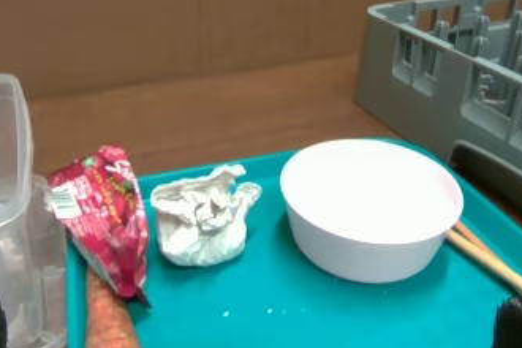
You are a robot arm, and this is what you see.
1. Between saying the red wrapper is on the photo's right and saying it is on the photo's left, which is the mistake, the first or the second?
The first.
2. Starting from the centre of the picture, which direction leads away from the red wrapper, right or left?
Right.
